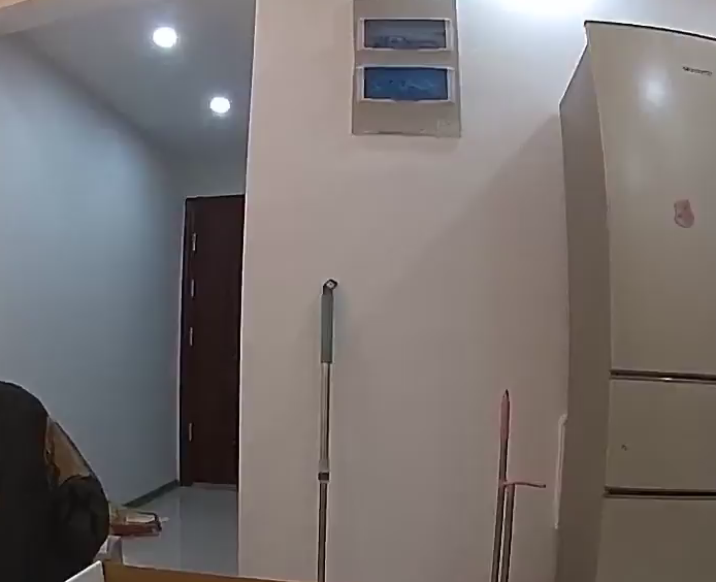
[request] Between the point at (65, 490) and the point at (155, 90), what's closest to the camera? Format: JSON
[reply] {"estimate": "point at (65, 490)"}
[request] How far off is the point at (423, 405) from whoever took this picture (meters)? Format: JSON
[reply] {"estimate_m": 1.75}
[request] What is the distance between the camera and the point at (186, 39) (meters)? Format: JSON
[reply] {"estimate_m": 2.82}
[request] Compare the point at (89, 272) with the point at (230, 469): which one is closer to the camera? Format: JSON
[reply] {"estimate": "point at (89, 272)"}
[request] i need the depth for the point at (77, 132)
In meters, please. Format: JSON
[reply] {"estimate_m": 3.17}
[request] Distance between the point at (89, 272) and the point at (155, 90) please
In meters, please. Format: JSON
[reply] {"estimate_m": 1.11}
